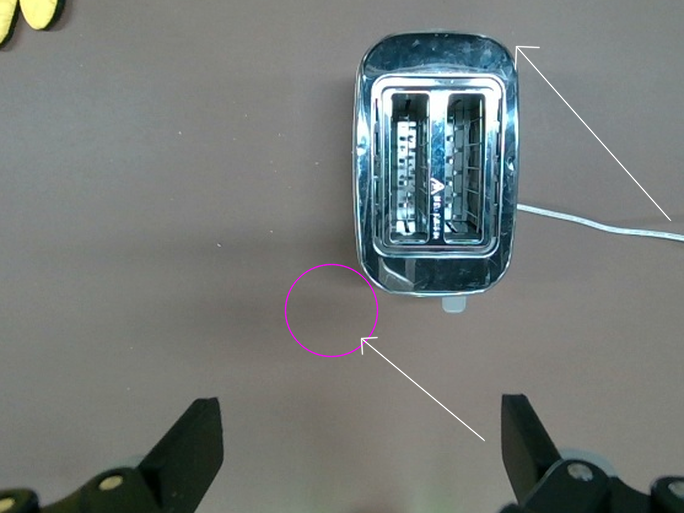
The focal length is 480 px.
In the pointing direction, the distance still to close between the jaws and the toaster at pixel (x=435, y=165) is 29 cm.
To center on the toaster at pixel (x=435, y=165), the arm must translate right.
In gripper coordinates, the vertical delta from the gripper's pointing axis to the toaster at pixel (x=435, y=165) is 9 cm up.
